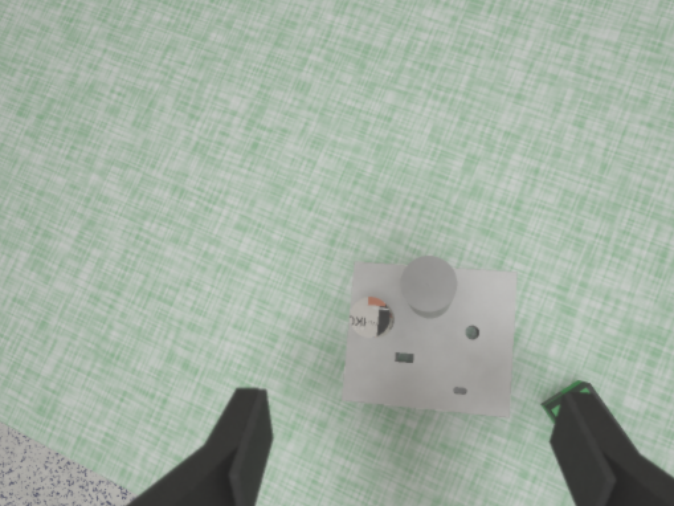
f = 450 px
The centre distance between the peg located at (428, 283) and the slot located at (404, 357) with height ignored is 0.041 m.
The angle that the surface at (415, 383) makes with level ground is 0 deg.
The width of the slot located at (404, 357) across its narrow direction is 0.006 m.
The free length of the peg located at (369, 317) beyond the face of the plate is 0.026 m.
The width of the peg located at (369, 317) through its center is 0.024 m.
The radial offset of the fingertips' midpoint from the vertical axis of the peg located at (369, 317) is 0.046 m.
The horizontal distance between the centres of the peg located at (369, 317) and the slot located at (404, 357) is 0.030 m.
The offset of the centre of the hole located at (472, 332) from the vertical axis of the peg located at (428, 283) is 0.034 m.
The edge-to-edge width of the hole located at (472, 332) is 0.009 m.
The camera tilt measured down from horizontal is 73 deg.
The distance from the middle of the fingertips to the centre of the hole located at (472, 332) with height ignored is 0.038 m.
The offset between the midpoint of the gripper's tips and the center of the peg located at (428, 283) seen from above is 0.048 m.
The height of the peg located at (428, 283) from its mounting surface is 0.064 m.
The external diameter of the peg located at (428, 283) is 0.028 m.
